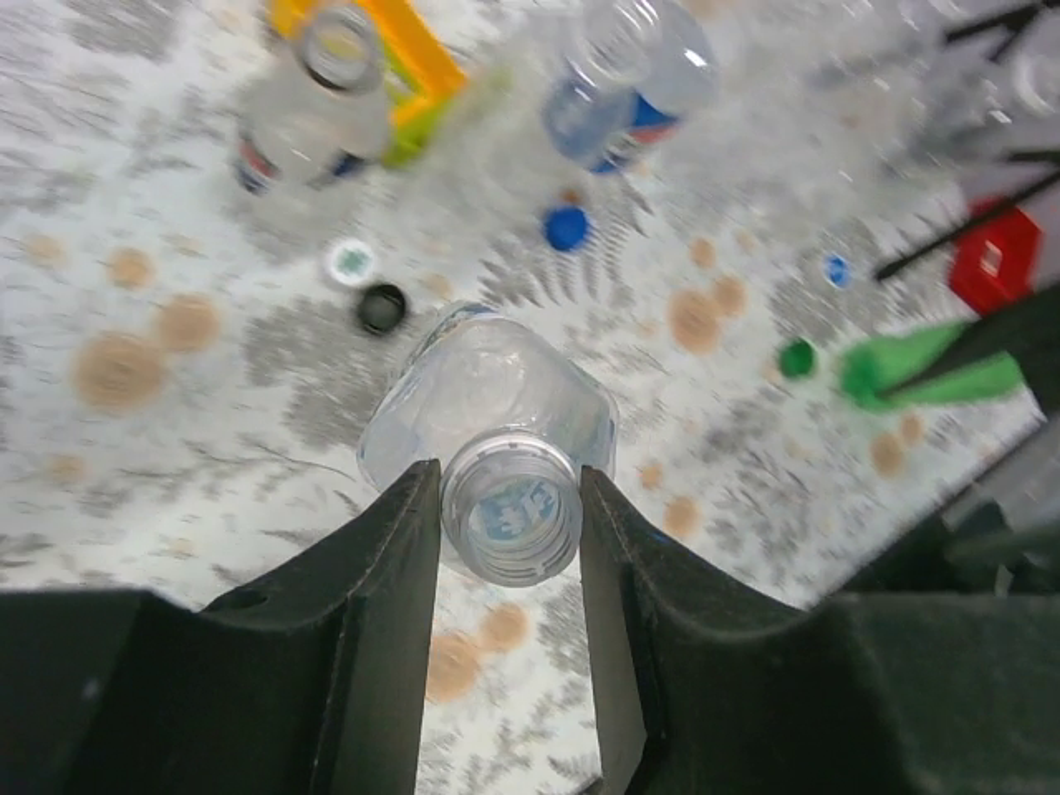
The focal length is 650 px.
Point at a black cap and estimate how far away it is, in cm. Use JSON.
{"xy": [383, 307], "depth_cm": 37.9}
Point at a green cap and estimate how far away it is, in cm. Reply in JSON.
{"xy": [799, 356], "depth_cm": 50.5}
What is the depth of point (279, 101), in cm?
25.6
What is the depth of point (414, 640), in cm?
10.8
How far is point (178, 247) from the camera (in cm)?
34.3
